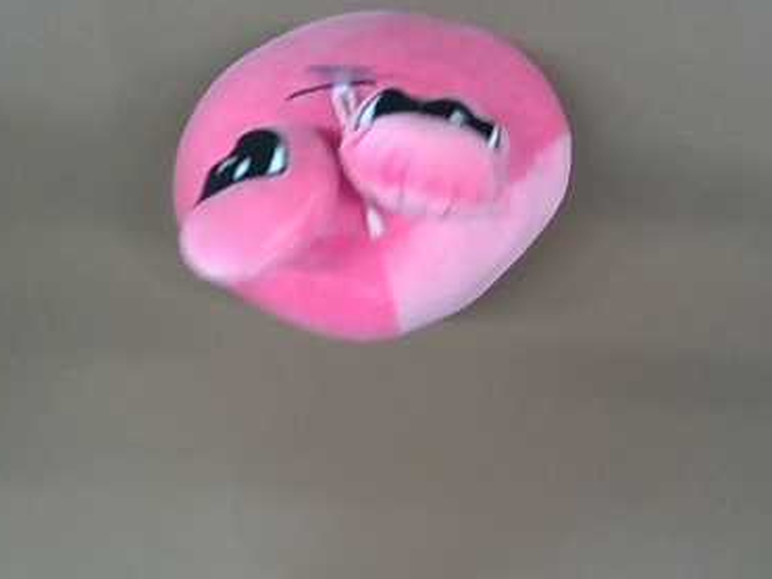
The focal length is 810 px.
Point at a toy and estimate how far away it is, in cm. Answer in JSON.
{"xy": [375, 161], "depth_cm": 26.3}
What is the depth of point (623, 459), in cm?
53.5
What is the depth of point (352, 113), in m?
0.28
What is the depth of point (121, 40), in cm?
42.7
